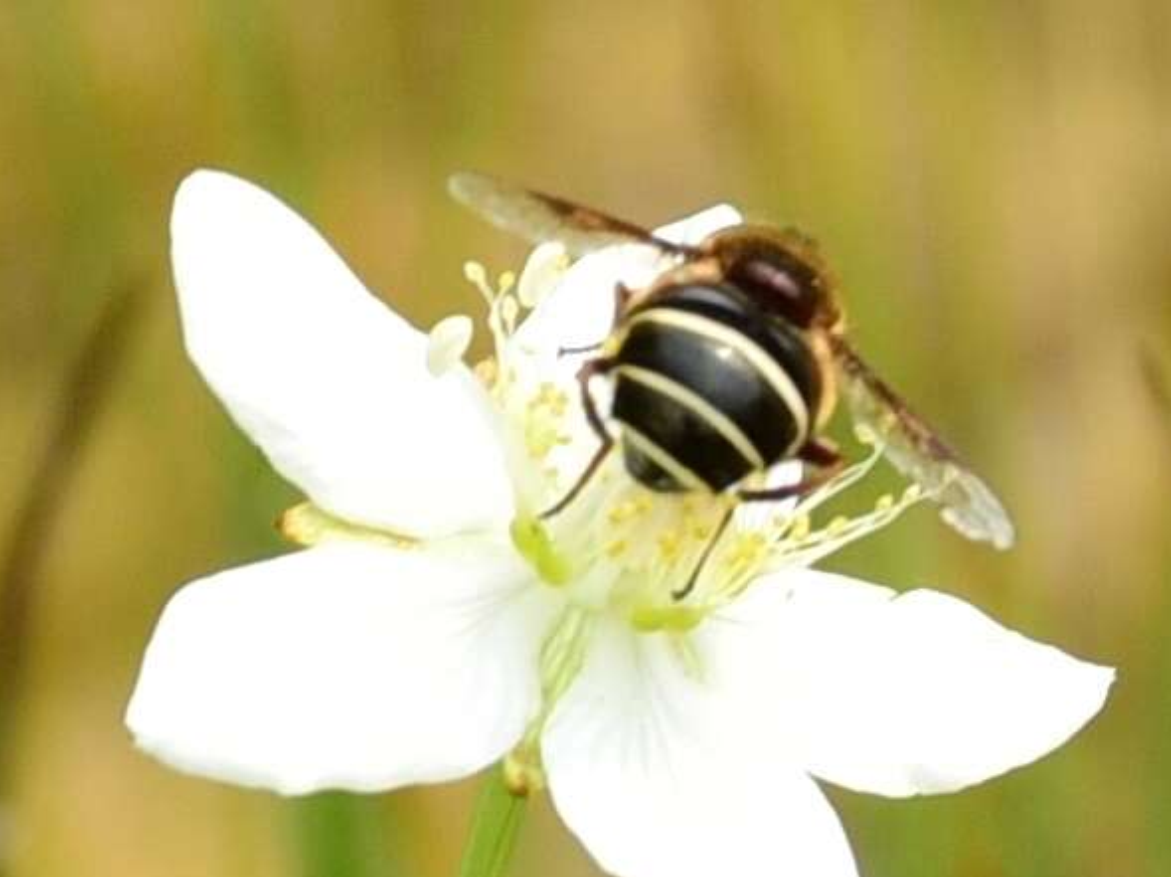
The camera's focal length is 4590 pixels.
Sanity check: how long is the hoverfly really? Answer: I make the hoverfly about 16 millimetres.
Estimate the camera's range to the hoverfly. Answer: Close to 111 millimetres.
